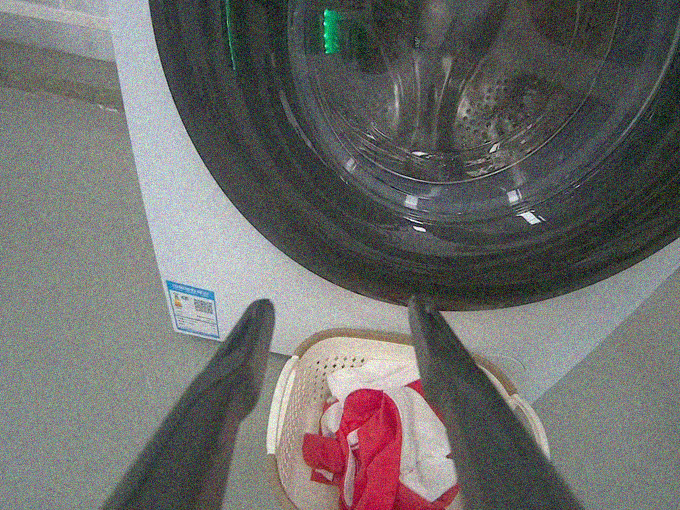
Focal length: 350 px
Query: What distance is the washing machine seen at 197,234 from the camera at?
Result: 43.4 cm.
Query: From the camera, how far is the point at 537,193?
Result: 34.6 cm.
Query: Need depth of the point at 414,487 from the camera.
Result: 33.7 cm.
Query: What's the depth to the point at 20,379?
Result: 48.8 cm.
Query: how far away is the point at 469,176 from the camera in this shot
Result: 35.6 cm.
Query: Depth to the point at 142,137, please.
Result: 37.0 cm.
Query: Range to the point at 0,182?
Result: 81.6 cm.
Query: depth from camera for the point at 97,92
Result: 112.5 cm.
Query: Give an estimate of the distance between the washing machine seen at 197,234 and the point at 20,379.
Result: 35.3 cm.
